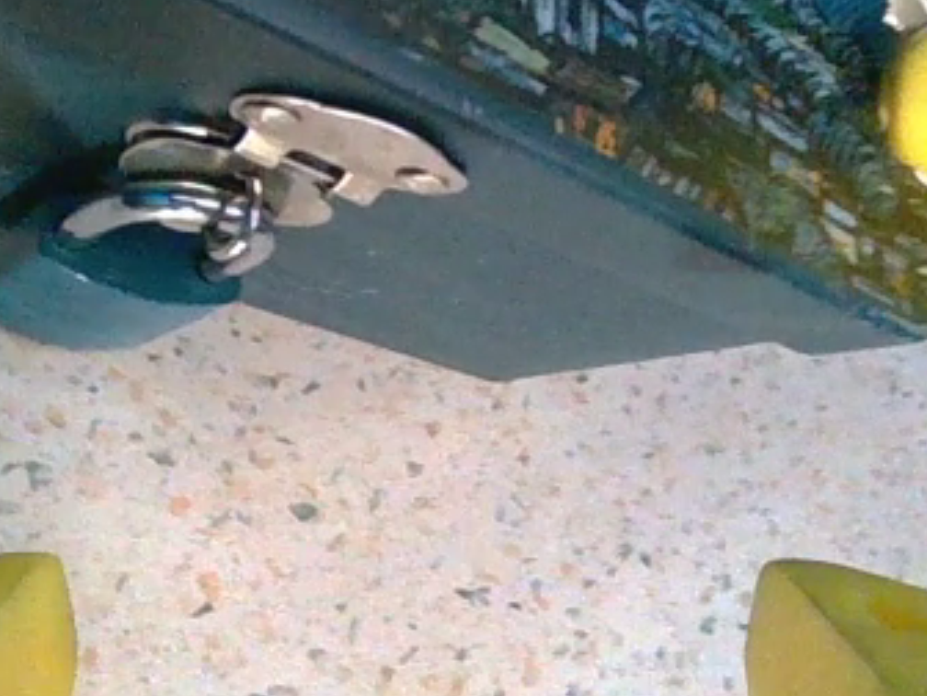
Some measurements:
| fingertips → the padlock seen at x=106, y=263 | 5 cm |
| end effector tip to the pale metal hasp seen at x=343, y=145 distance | 4 cm |
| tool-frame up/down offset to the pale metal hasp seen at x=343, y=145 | 4 cm up |
